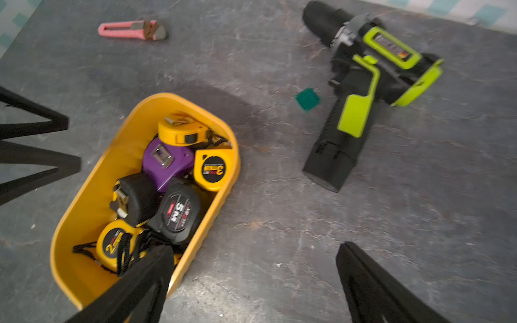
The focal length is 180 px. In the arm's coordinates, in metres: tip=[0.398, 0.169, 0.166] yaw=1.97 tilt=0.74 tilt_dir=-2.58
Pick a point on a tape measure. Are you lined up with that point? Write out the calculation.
Tape measure: pixel (182, 131)
Where the gripper would land if lowered straight down: (272, 230)
Offset right in the picture: about -0.116 m
Offset up in the picture: about 0.118 m
Picture right, in the arm's axes = (cos(yaw), sin(yaw)) = (cos(1.97), sin(1.97)) = (-0.389, 0.921)
Picture up, in the arm's axes = (-sin(yaw), cos(yaw)) = (-0.921, -0.389)
Move = offset right * picture right + offset up * picture up = -0.116 * (-0.389, 0.921) + 0.118 * (-0.921, -0.389) = (-0.064, -0.153) m
New position = tip + move = (0.398, 0.169) + (-0.064, -0.153) = (0.334, 0.016) m
Length of the move = sqrt((-0.064)^2 + (-0.153)^2) = 0.166 m
Lined up (within 0.02 m)? 0.166 >= 0.02, so no
